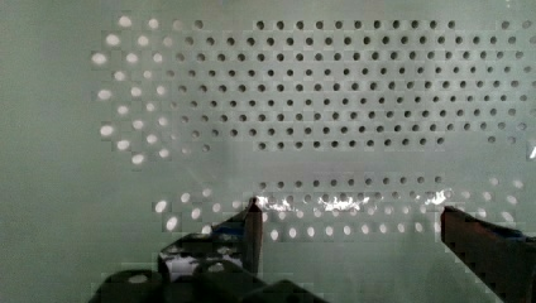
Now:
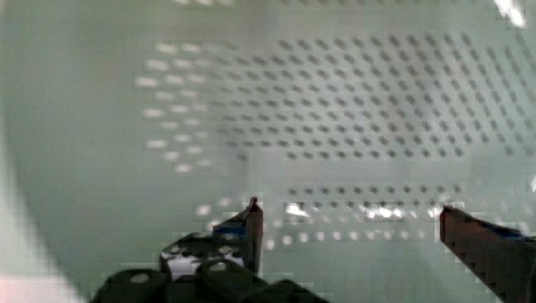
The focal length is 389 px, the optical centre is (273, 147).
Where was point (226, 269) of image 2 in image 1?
on the gripper
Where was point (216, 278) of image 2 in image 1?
on the gripper
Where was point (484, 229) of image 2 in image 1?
on the gripper
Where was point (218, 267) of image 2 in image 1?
on the gripper
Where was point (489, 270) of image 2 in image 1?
on the gripper
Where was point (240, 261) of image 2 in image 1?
on the gripper
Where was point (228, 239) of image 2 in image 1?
on the gripper
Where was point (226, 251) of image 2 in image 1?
on the gripper
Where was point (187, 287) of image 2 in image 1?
on the gripper
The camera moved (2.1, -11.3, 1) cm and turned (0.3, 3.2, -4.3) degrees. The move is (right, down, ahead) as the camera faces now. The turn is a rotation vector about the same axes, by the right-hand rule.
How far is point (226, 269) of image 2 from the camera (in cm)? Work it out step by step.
Same point in image 1: it moves with the camera, so can't triangulate
Estimated depth ≈ 10.2 cm
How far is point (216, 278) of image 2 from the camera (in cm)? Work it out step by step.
Same point in image 1: it moves with the camera, so can't triangulate
Estimated depth ≈ 9.8 cm
